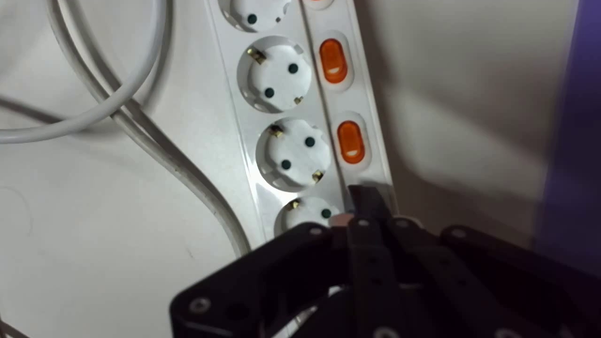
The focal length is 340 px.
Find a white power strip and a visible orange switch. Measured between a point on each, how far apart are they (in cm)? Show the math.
White power strip: at (288, 41), depth ≈ 18.3 cm
Visible orange switch: at (349, 132), depth ≈ 17.8 cm
Difference in the image plane ≈ 5.8 cm
Depth difference = 18.3 − 17.8 = 0.5 cm
Total distance = √(difference in the image plane² + depth difference²) = √(5.8² + 0.5²) = 5.8 cm
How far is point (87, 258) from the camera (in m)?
0.25
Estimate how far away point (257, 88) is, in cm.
19.6
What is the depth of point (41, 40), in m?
0.24
